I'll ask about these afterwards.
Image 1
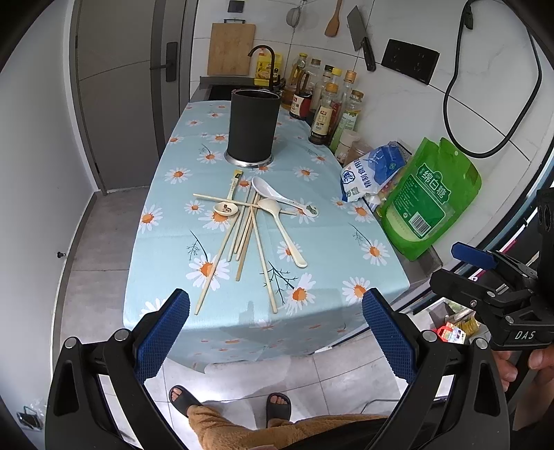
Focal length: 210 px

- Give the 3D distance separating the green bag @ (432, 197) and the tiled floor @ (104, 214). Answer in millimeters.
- 1991 mm
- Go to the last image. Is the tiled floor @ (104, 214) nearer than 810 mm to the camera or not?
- No
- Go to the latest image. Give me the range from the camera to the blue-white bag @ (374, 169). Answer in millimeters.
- 436 mm
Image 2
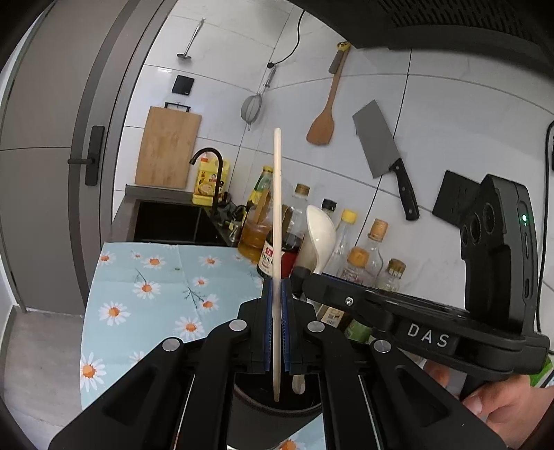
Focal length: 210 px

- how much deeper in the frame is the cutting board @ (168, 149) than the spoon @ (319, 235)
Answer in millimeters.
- 677 mm
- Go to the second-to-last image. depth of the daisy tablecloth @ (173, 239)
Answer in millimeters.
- 315 mm
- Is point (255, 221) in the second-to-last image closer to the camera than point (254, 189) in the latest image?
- Yes
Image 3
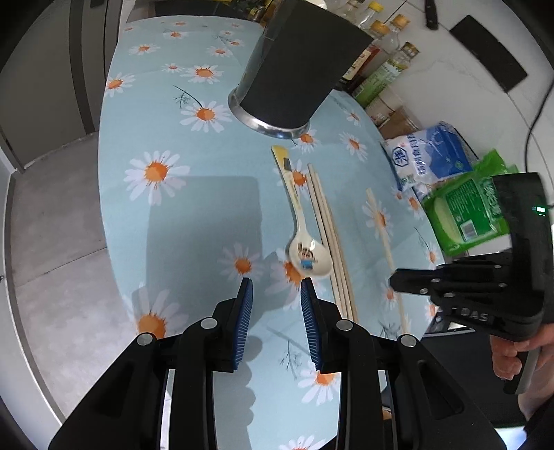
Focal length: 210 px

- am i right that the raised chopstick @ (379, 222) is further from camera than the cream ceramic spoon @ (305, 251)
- Yes
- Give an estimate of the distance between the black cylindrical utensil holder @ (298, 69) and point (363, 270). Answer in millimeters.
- 227 mm
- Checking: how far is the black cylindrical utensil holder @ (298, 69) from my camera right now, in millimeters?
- 166 mm
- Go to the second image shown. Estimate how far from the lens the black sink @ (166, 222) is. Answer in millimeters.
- 897 mm
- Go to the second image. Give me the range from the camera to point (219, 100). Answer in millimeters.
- 856 mm
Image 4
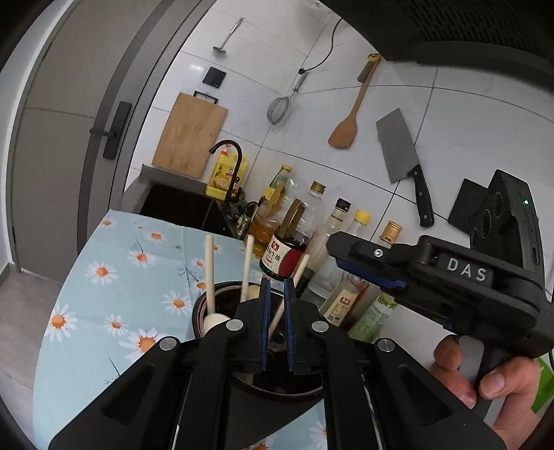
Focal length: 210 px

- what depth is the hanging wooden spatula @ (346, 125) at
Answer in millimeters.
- 542 mm
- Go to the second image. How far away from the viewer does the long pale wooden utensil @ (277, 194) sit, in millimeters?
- 150 mm
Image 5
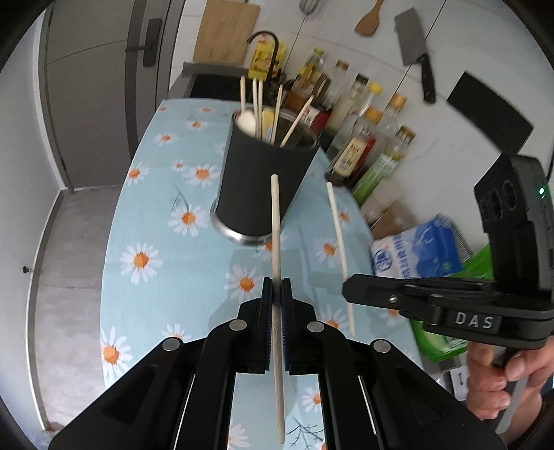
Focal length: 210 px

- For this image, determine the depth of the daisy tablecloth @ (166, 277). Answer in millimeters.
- 245 mm
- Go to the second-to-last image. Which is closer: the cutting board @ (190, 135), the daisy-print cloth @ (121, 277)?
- The daisy-print cloth
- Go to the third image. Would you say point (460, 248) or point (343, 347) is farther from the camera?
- Point (460, 248)
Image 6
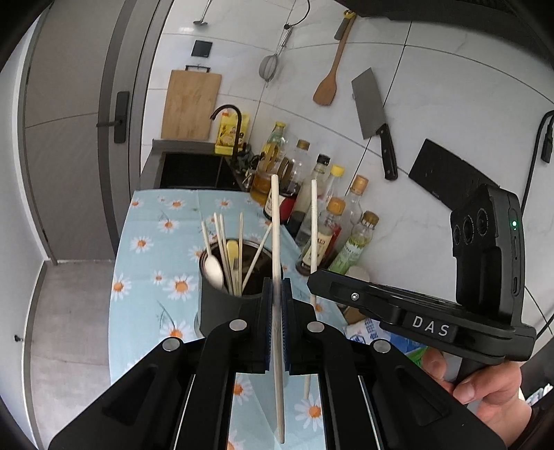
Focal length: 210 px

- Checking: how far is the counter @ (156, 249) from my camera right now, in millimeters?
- 435 mm
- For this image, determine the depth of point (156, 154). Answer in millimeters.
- 857 mm
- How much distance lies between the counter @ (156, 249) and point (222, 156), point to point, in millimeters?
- 740 mm
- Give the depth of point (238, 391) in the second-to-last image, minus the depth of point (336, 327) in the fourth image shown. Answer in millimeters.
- 113 mm
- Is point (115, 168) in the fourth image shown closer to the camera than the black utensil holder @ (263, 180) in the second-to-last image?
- No
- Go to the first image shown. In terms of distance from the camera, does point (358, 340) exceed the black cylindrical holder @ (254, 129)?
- Yes
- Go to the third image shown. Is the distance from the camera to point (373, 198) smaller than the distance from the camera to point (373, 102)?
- Yes
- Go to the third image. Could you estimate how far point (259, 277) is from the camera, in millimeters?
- 178 mm
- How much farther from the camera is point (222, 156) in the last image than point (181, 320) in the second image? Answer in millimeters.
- 703 mm
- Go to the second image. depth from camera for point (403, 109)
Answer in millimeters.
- 354 mm
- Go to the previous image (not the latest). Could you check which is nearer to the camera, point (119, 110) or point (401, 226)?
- Point (401, 226)
